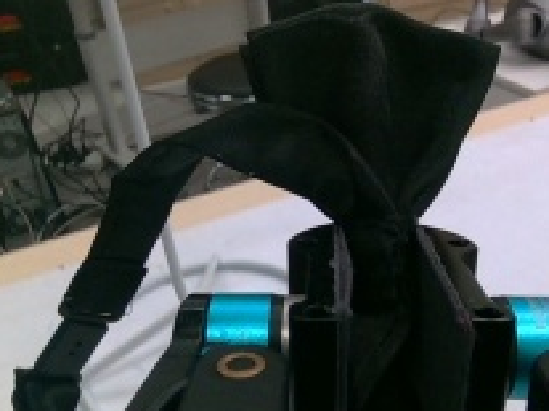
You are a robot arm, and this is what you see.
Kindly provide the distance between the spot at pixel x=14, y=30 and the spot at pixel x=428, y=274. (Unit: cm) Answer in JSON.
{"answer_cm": 281.1}

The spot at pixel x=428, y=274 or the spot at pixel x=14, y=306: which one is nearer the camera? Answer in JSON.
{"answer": "spot at pixel x=428, y=274"}

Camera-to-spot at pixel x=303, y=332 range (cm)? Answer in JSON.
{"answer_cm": 8.1}

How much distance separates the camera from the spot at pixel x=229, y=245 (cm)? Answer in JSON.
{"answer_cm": 38.9}

